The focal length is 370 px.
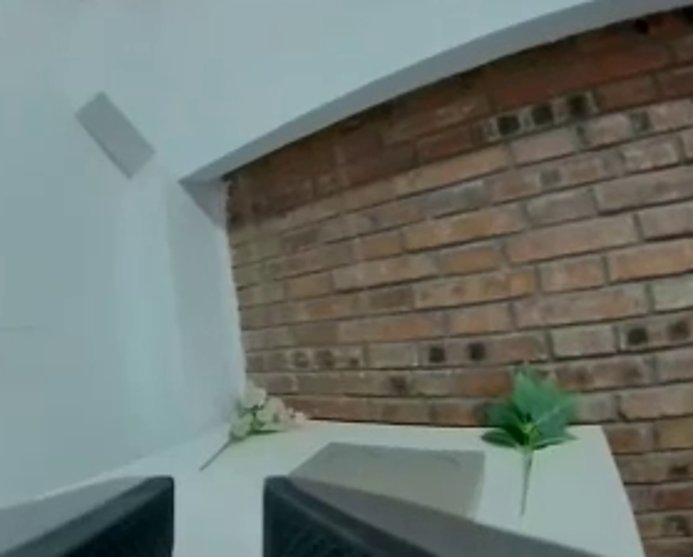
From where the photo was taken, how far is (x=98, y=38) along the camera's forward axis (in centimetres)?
76.4

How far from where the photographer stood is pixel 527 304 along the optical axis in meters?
0.713

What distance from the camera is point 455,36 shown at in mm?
612

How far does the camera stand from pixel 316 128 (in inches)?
32.32

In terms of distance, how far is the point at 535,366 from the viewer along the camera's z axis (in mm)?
702

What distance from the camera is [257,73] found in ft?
2.569

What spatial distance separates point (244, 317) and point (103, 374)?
40.4 cm

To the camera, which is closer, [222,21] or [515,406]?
[515,406]

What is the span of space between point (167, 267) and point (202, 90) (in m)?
0.466

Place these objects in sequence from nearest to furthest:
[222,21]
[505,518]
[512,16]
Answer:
[505,518] → [512,16] → [222,21]

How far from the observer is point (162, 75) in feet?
3.023

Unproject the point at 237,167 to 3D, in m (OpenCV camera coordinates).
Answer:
(-0.295, -0.317, 1.009)

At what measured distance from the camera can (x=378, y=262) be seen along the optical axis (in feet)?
2.743

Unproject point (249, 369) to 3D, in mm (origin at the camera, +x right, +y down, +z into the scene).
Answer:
(-253, 248, 977)

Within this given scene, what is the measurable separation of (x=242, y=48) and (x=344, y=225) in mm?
487

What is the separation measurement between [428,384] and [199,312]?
22.13 inches

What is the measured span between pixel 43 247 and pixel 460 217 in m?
0.910

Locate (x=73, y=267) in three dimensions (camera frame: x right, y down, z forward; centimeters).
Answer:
(-63.8, -3.2, 72.9)

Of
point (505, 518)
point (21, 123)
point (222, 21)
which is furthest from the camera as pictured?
point (222, 21)

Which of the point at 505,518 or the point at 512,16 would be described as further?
the point at 512,16

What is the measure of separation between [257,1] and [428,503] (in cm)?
102.4

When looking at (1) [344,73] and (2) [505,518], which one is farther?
(1) [344,73]

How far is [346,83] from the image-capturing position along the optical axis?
2.296ft
